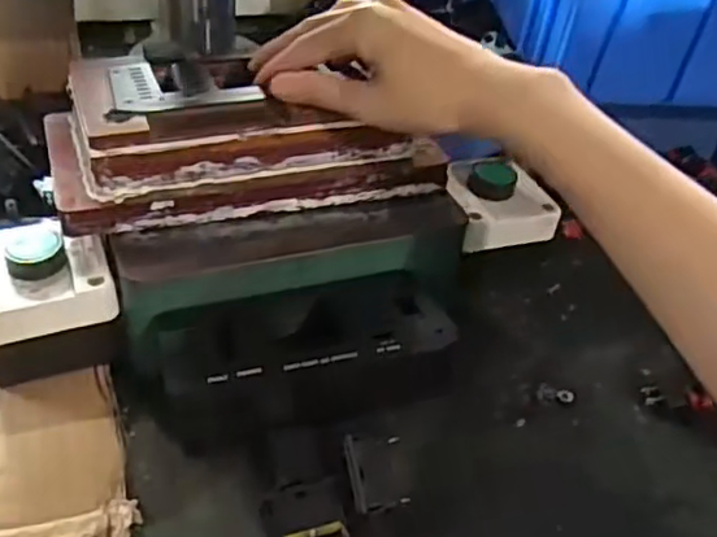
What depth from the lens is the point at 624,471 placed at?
39.5cm

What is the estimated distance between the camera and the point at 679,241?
31.5cm

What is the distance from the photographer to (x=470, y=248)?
45.8cm

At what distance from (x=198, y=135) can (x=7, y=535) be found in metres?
0.205

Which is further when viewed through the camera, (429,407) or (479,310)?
(479,310)

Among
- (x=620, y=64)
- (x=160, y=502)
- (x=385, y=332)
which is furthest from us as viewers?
(x=620, y=64)

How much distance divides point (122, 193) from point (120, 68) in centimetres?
8.1

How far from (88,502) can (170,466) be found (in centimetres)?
4.3

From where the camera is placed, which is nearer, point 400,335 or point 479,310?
point 400,335

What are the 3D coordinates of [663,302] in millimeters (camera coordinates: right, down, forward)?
(125, 14, 326)

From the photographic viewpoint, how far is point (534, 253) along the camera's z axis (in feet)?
1.724

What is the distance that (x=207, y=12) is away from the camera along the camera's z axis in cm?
53.7

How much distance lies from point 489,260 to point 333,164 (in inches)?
5.36

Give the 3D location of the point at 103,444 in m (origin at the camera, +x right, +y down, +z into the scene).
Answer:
(-0.123, 0.085, 0.370)

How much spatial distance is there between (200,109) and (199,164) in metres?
0.030

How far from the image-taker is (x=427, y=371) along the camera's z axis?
39.2 centimetres

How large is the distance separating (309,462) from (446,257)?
5.86 inches

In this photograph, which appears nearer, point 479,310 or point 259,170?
point 259,170

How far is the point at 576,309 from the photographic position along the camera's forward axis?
1.591ft

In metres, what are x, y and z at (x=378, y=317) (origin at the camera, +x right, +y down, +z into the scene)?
(0.010, 0.025, 0.402)

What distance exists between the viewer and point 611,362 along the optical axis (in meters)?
0.450

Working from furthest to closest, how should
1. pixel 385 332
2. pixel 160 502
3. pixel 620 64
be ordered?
pixel 620 64, pixel 385 332, pixel 160 502

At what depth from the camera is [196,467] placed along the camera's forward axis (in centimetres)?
37.5
